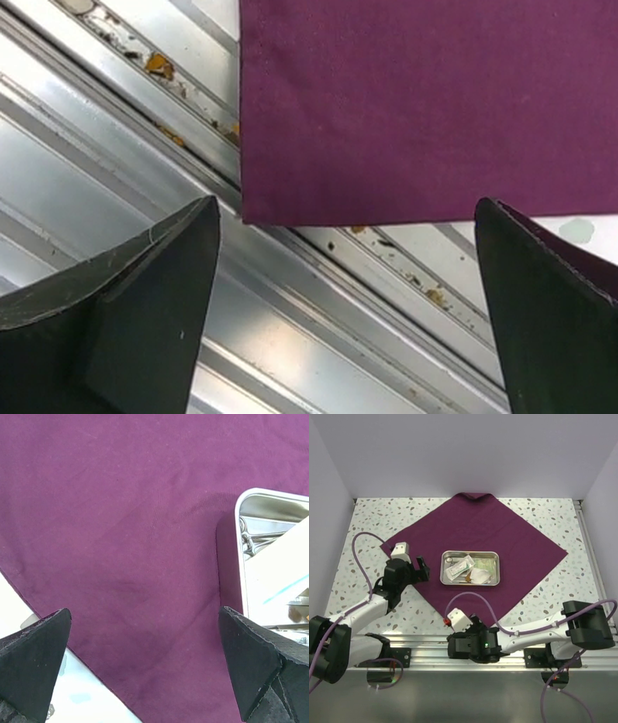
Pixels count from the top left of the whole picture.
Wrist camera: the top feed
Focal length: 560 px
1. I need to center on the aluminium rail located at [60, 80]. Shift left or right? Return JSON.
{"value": "left"}
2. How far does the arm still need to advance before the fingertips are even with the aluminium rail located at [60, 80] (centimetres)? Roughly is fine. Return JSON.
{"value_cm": 3}
